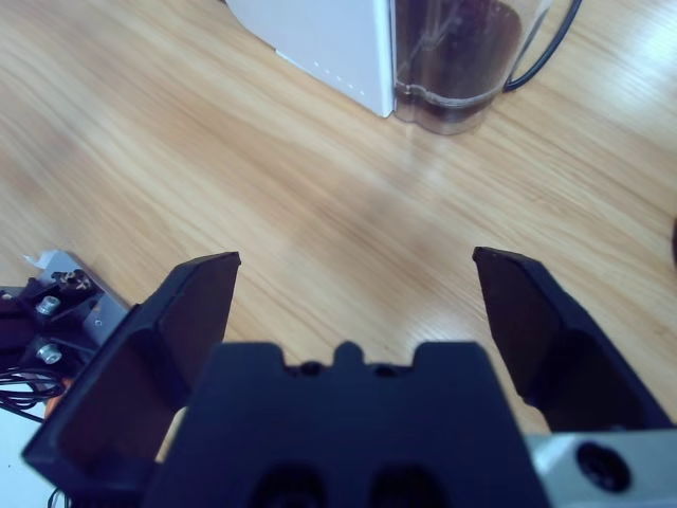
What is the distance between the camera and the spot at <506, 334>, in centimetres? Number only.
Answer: 9.8
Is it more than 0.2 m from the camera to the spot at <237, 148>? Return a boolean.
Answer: True
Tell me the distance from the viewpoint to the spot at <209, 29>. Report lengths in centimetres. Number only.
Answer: 29.7
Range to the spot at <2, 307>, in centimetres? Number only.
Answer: 23.4
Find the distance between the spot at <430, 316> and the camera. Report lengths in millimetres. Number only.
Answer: 246
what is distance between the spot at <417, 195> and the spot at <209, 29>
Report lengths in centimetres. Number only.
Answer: 25.7
